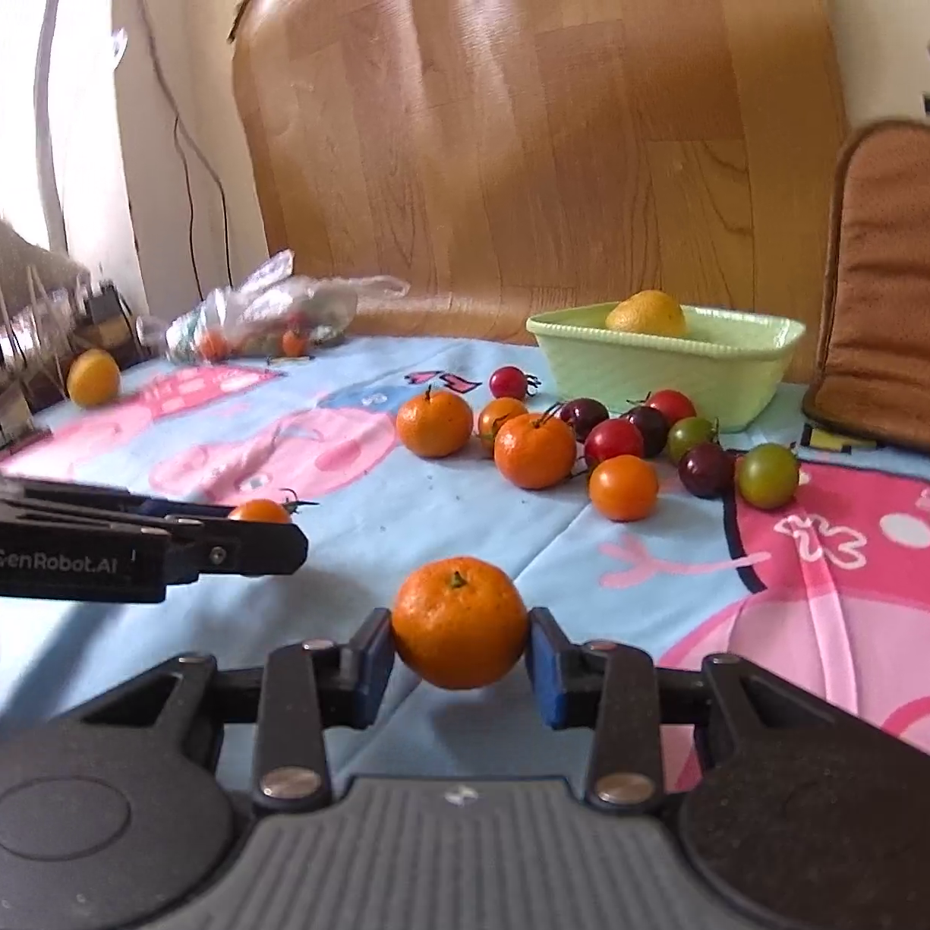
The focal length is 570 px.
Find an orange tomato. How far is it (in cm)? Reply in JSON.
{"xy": [624, 484], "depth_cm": 22.6}
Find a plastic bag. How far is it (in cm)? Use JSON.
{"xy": [244, 320], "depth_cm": 59.4}
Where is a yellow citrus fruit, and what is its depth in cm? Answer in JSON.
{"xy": [93, 382], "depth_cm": 52.5}
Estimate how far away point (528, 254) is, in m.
0.543
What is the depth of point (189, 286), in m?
0.837
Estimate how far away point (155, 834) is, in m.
0.042
